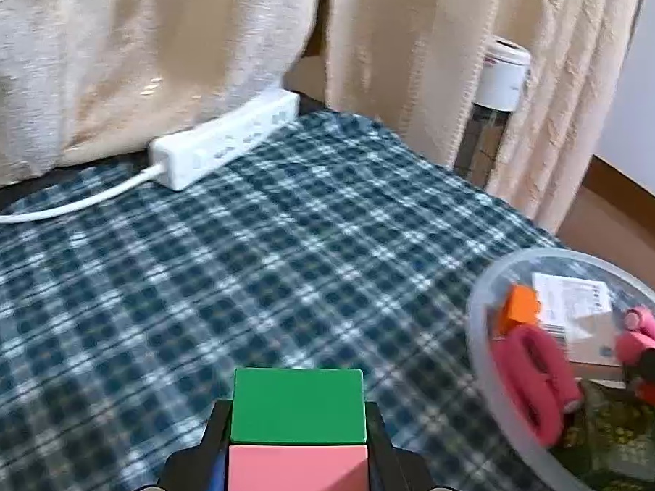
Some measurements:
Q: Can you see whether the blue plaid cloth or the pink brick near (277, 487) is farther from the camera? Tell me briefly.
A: The blue plaid cloth, by depth.
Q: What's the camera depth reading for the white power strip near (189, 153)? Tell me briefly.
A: About 36.7 centimeters.
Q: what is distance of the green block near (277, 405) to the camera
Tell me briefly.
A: Roughly 10.2 centimeters.
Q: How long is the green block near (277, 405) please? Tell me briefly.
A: About 3.1 centimeters, I think.
